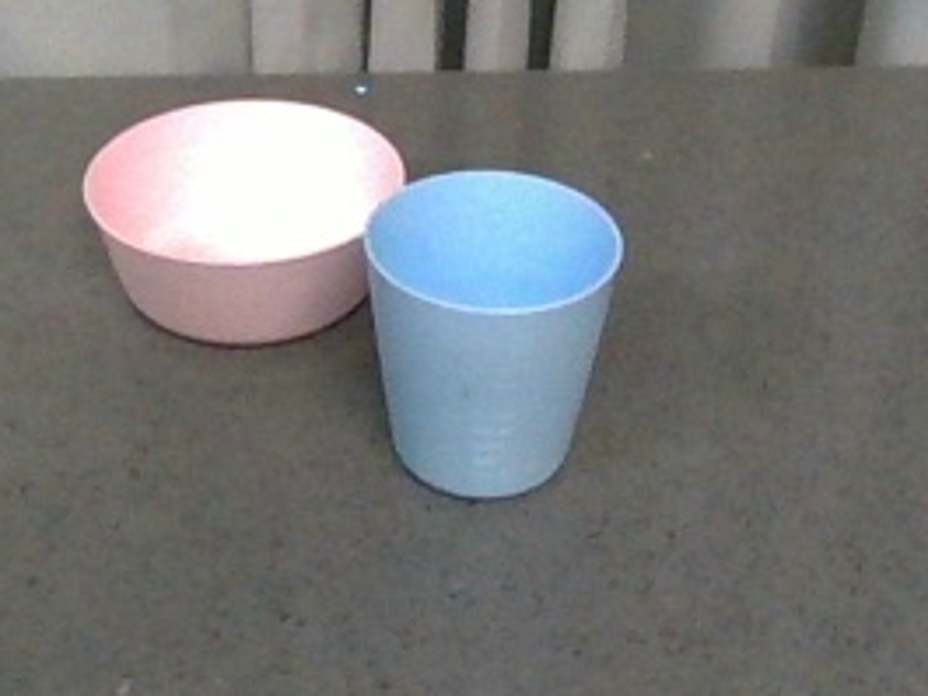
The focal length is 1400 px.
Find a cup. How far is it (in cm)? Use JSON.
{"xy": [495, 267], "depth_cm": 46.0}
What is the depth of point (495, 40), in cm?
70.1
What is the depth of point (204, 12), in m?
0.697
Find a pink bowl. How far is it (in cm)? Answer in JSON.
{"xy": [229, 208], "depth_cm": 58.0}
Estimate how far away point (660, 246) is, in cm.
56.5
